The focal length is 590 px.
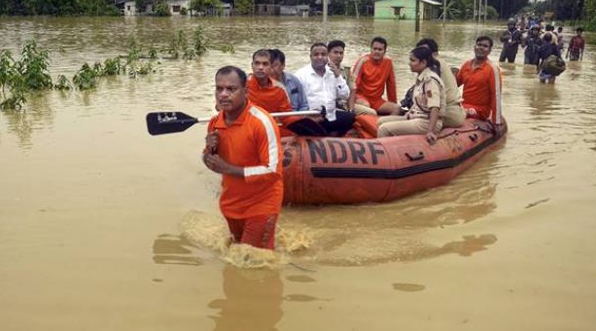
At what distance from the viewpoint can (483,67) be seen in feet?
24.0

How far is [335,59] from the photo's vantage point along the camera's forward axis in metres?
7.03

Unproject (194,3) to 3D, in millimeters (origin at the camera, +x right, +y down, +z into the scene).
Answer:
(-9975, -15669, 57200)

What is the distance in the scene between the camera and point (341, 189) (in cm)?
530

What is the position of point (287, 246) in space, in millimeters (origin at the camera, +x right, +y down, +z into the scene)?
(-81, 613, 4455)

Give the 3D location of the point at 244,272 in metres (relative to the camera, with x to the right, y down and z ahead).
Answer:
(-0.37, 0.73, 4.05)

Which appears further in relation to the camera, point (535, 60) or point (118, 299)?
point (535, 60)

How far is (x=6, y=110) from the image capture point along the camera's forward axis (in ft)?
31.3

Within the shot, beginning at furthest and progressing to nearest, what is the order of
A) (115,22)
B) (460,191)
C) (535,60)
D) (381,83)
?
(115,22) > (535,60) > (381,83) > (460,191)

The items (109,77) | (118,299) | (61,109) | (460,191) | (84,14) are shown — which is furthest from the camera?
(84,14)

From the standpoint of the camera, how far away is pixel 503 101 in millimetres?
11406

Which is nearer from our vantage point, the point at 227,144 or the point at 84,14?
the point at 227,144

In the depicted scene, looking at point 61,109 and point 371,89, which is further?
point 61,109

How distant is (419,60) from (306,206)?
1895 millimetres

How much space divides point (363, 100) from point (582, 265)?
403 cm

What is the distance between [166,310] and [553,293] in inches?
95.1

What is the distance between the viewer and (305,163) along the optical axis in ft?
17.1

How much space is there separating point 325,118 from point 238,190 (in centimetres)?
238

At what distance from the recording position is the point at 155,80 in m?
13.5

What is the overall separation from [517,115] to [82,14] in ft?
167

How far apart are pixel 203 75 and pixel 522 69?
9108 millimetres

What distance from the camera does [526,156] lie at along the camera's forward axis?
7.24m

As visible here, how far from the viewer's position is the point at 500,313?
350 centimetres
